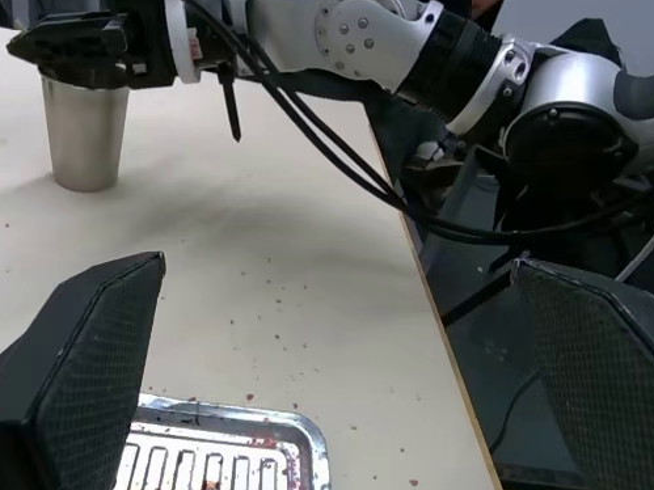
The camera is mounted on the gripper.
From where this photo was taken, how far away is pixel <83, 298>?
7.3 centimeters.
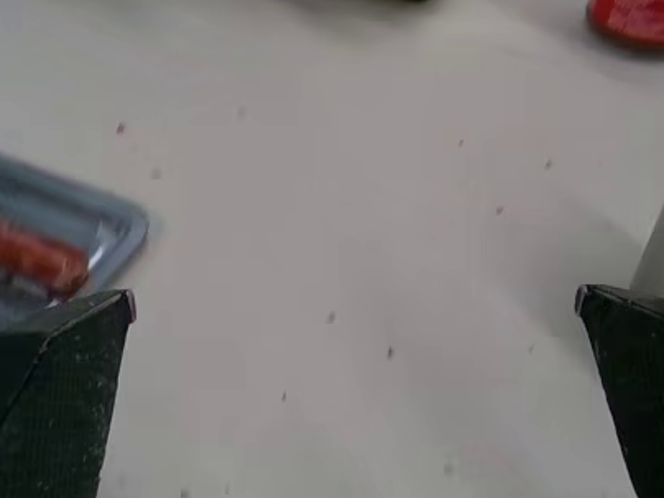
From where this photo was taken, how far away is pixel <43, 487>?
7.0 centimeters.
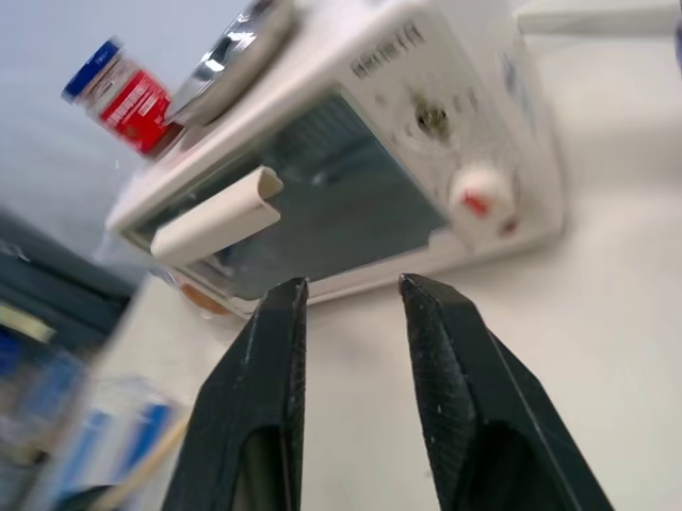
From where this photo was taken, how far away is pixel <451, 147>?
22.6 centimeters.
